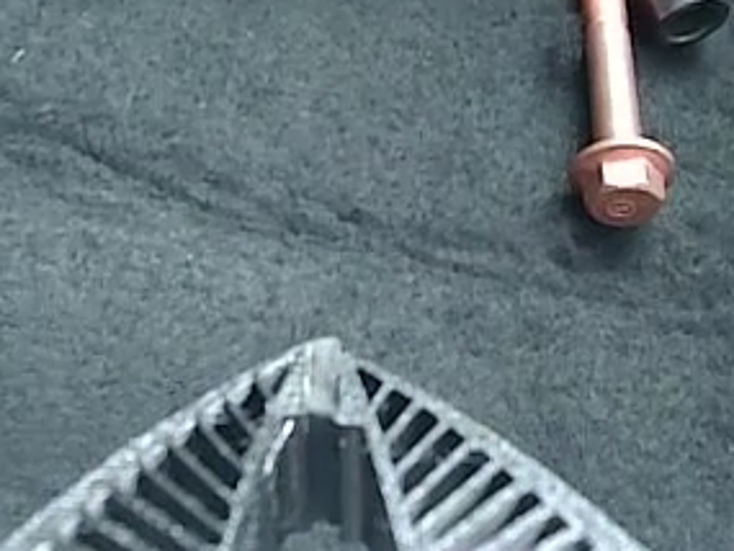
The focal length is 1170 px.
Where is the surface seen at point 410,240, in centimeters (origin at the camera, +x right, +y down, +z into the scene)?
(0.8, -0.6, 21.4)

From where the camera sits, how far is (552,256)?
22.1cm

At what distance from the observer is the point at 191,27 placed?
0.732ft

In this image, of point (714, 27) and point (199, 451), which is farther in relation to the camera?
point (714, 27)

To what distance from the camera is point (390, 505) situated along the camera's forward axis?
4.19 inches

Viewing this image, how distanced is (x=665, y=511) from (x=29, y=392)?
0.355 feet

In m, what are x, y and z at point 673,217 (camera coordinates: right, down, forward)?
(0.062, -0.012, 0.233)

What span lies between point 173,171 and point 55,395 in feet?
0.149

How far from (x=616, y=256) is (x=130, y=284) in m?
0.093

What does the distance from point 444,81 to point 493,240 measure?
0.036m

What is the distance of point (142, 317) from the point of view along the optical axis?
0.641 feet

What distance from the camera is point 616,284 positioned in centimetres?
22.3

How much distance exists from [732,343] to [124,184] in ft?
0.386

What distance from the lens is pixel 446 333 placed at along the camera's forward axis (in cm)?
20.8

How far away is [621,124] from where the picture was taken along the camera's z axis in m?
0.226

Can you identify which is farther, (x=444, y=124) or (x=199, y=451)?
(x=444, y=124)

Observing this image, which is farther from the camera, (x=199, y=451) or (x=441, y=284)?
(x=441, y=284)

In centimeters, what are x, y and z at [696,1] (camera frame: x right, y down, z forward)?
(7.0, -5.8, 24.3)

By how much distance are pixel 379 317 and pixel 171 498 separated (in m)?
0.104

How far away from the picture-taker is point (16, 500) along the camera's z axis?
17.8 centimetres

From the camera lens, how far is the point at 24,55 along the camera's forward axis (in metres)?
0.211
